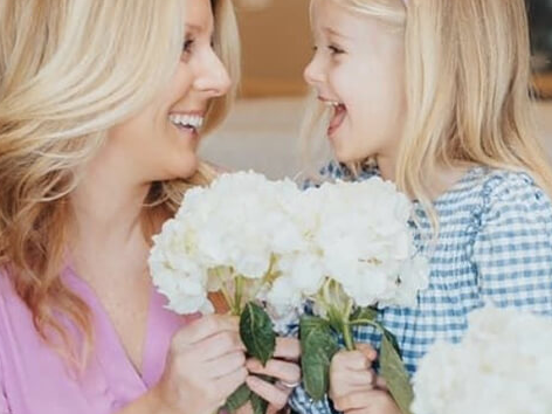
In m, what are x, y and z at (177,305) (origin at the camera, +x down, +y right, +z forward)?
(0.09, -0.09, 1.19)

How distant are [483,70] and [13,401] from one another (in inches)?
28.0

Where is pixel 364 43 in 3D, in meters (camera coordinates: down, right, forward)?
(-0.21, 0.11, 1.64)

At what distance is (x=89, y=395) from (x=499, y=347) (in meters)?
0.75

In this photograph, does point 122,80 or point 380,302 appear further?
point 122,80

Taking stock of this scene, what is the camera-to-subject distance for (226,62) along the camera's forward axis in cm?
165

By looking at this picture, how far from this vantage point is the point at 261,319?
3.86ft

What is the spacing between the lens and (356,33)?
1638mm

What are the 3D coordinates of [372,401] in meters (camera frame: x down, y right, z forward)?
(0.19, 0.09, 1.23)

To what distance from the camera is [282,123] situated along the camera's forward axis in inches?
130

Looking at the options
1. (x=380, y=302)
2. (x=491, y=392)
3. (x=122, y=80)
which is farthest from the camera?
(x=122, y=80)

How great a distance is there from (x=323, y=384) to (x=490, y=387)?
0.40 m

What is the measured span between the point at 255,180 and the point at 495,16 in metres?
0.61

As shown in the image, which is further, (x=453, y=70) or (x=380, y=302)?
(x=453, y=70)

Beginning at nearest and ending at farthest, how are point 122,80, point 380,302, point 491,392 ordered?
point 491,392 < point 380,302 < point 122,80

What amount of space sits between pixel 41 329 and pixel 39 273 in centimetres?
7

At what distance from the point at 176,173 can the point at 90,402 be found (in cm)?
28

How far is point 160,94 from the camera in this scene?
1464 millimetres

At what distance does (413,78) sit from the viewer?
1608mm

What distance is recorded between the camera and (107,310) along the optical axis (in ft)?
5.09

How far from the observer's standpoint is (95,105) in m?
1.43

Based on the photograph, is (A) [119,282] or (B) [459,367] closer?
(B) [459,367]

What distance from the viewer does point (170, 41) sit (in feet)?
4.75
